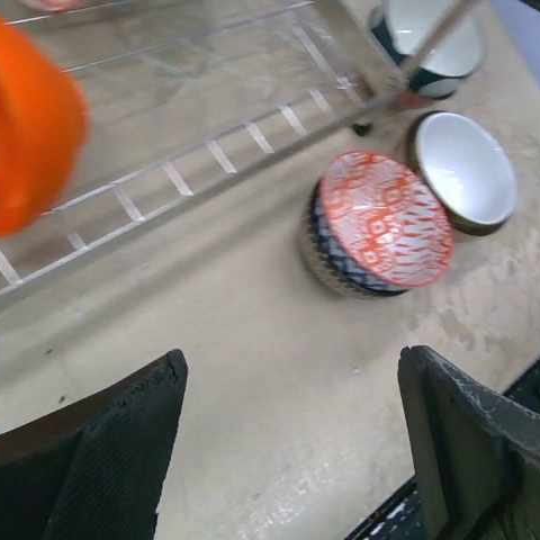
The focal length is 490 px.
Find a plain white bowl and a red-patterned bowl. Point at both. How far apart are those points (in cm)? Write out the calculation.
Plain white bowl: pixel (464, 163), depth ≈ 48.1 cm
Red-patterned bowl: pixel (384, 210), depth ≈ 41.4 cm
Difference across the image ≈ 10.4 cm
Depth difference = 48.1 - 41.4 = 6.7 cm
Total distance = √(difference across the image² + depth difference²) = √(10.4² + 6.7²) = 12.4 cm
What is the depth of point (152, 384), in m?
0.12
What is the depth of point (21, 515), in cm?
6.8
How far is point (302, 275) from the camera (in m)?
0.40
